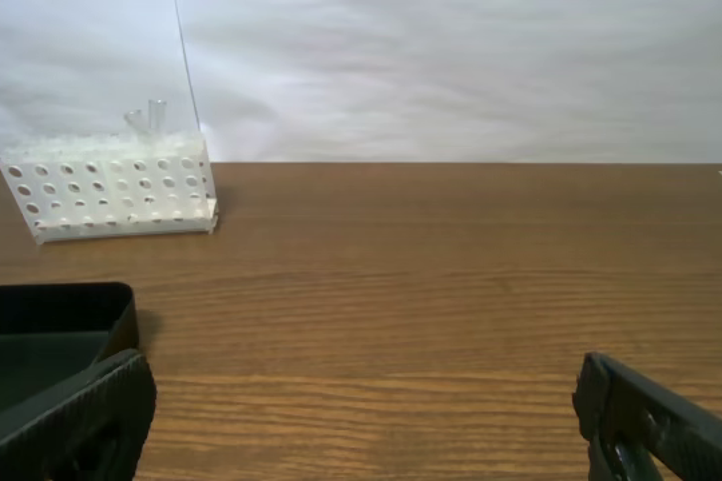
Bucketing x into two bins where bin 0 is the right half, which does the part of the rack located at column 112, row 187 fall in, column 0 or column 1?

column 1

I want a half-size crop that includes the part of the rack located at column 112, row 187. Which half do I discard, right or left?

right

